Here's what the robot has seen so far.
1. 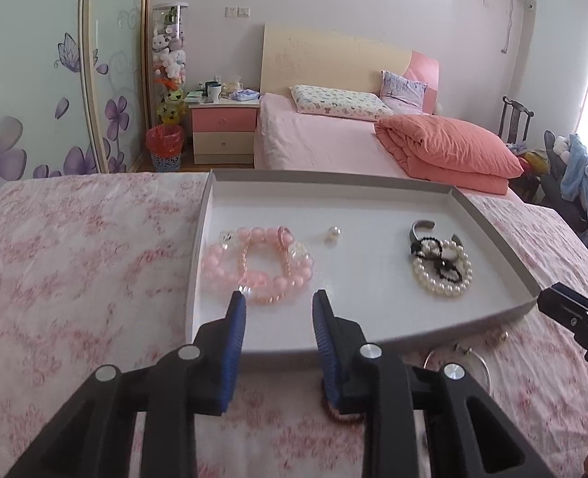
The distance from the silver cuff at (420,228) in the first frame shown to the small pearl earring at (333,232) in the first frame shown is 116 millimetres.
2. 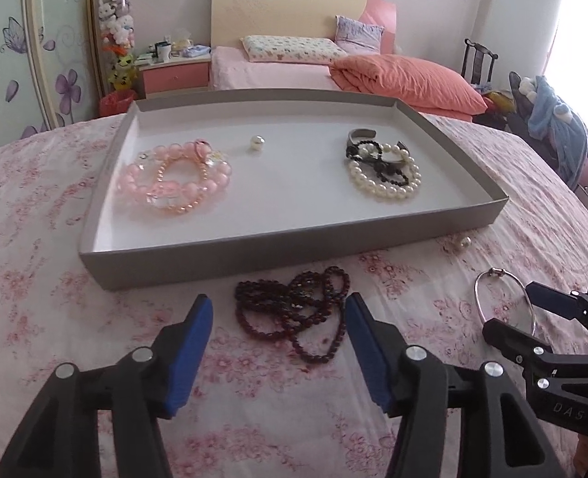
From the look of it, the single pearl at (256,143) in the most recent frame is 237 millimetres from the camera.
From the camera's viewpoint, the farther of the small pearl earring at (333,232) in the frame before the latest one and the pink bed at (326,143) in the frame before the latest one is the pink bed.
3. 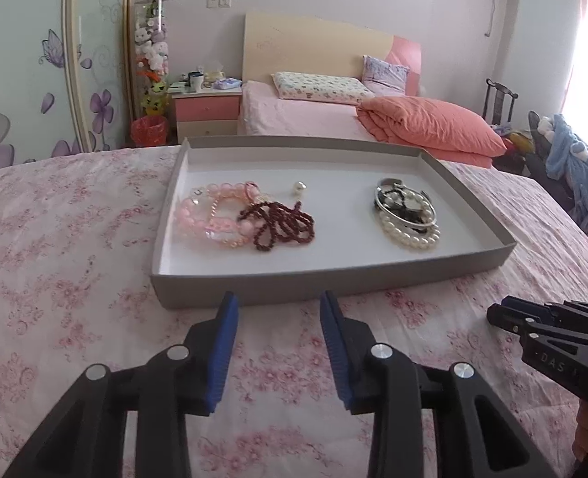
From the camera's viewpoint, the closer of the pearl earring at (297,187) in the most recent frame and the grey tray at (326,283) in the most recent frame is the grey tray.
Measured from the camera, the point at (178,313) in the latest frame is 169 millimetres away.
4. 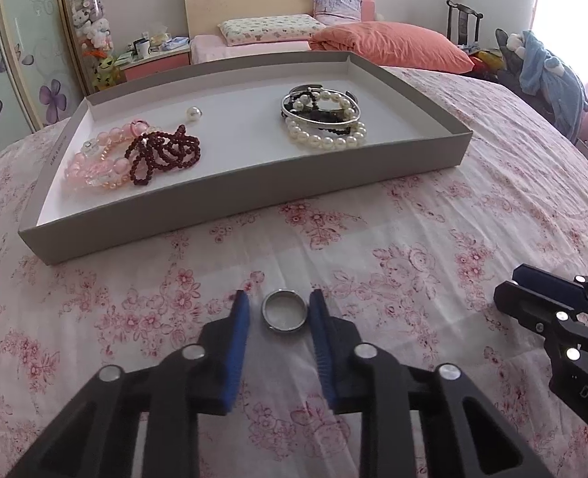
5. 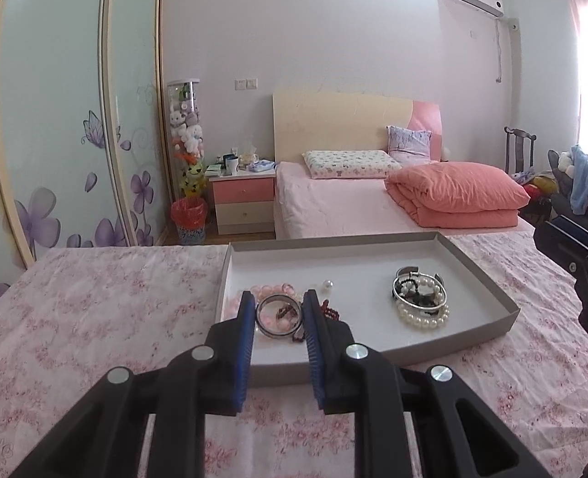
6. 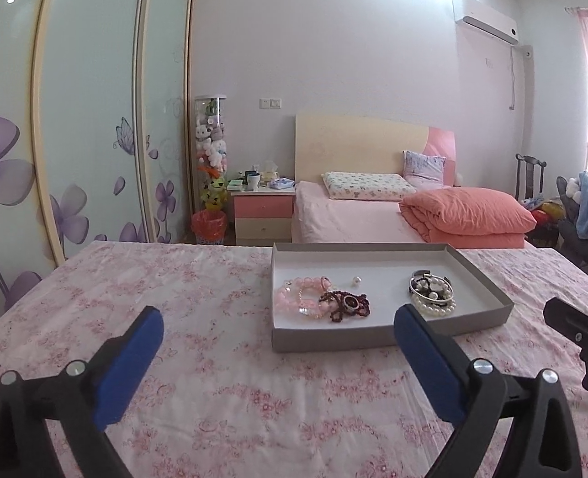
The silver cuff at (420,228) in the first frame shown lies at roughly 304 millimetres from the camera.
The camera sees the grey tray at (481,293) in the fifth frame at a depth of 301 millimetres.
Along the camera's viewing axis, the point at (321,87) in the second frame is 1221 millimetres out.
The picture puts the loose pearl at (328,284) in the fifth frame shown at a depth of 333 millimetres.
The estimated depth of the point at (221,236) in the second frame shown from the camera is 174 millimetres.
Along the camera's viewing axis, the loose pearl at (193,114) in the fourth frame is 221 millimetres out.
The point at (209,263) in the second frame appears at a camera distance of 139 millimetres.
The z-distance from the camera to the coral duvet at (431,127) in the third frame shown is 1043 millimetres.
